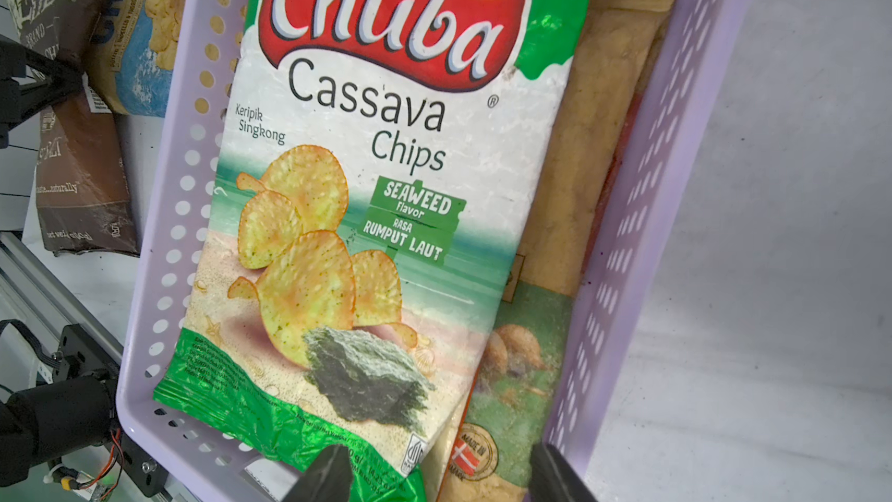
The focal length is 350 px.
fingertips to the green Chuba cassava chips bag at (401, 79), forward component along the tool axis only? 11.2 cm.
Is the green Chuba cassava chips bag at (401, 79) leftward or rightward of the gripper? Left.
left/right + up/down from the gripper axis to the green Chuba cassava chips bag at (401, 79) 1.8 cm left, then 8.6 cm up.
